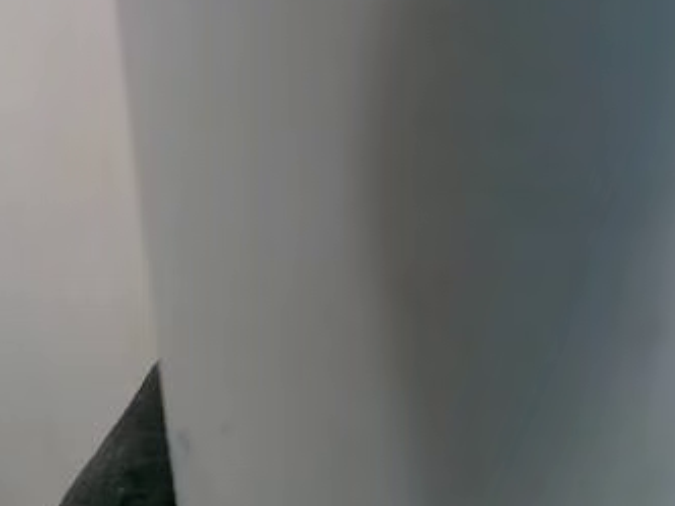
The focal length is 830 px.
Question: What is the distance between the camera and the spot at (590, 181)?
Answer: 5.8 cm.

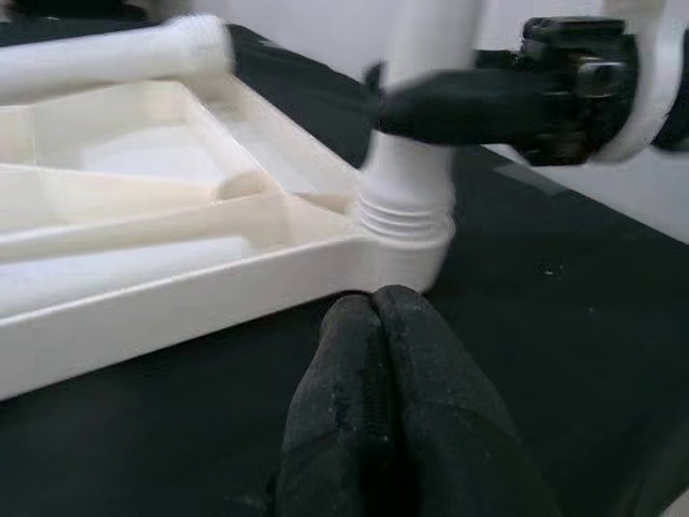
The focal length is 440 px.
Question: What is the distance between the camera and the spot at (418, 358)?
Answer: 6.8 cm.

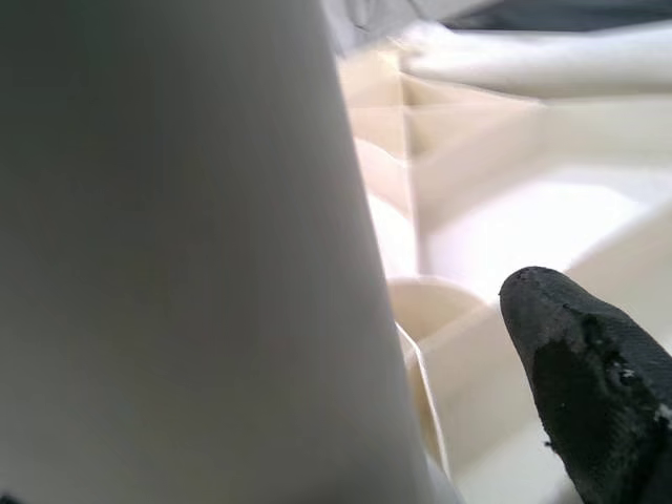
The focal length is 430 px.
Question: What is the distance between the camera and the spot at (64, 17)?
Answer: 5.7 cm.

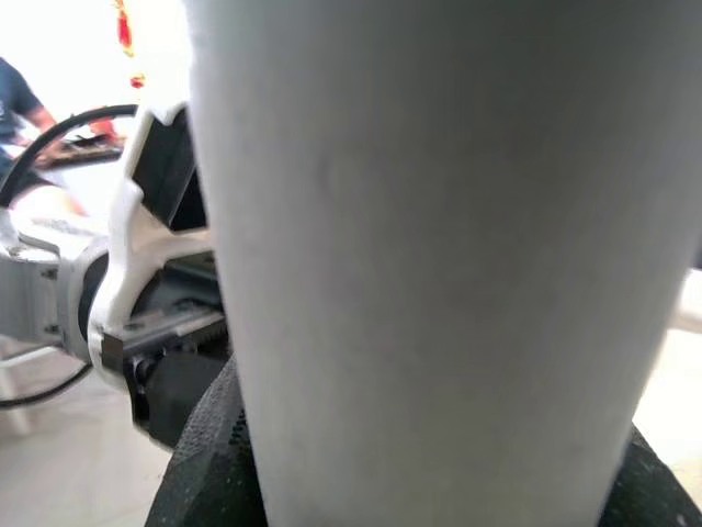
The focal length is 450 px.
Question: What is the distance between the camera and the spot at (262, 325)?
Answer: 5.6 cm.

